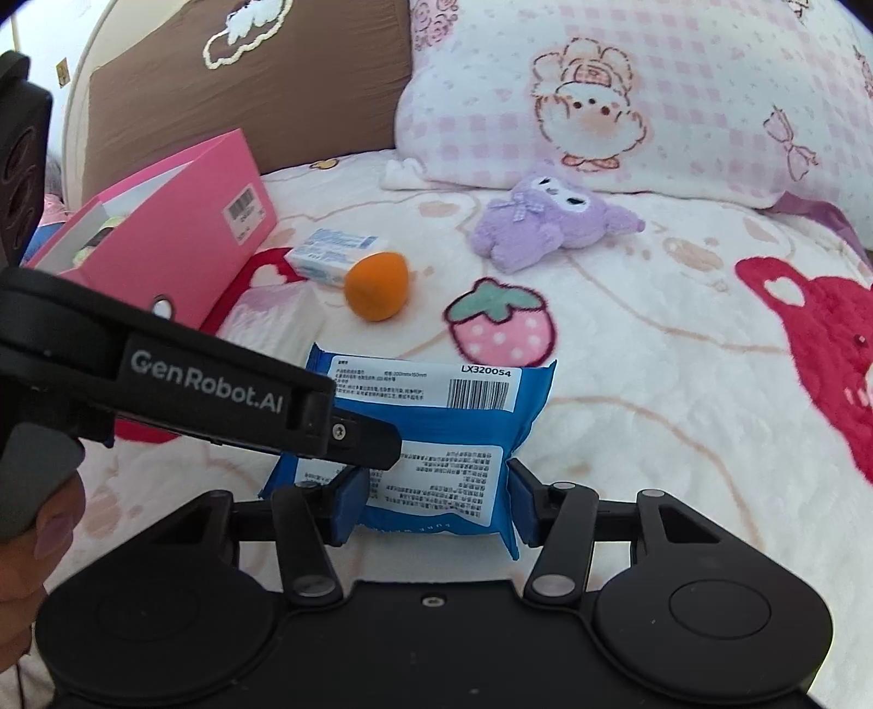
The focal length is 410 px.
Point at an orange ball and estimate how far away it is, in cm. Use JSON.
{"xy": [377, 287], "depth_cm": 24.0}
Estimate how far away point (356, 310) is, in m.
0.253
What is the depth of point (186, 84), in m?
0.361
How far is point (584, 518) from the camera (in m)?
0.078
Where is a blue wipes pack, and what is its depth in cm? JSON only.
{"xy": [437, 414], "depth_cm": 14.5}
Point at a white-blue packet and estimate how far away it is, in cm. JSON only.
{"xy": [335, 254], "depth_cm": 28.3}
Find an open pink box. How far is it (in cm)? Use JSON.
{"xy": [180, 218], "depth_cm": 24.6}
